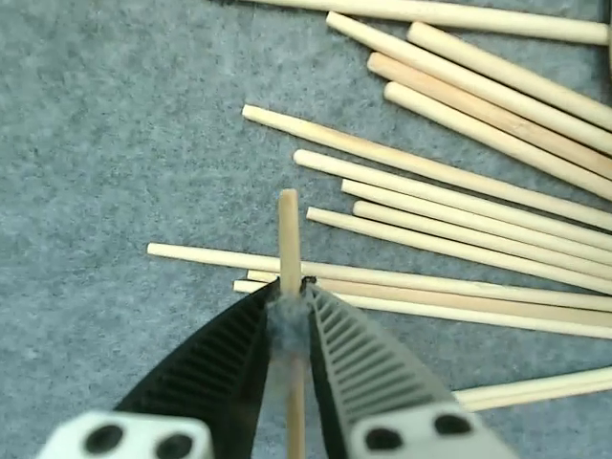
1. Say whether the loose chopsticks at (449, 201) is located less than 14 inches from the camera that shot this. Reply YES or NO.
YES
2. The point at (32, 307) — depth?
Approx. 7.2 inches
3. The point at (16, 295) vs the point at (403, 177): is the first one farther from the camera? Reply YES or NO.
YES
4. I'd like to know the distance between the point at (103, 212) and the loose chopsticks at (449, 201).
Approx. 5.0 inches
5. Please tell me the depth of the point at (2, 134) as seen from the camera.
Approx. 6.0 inches
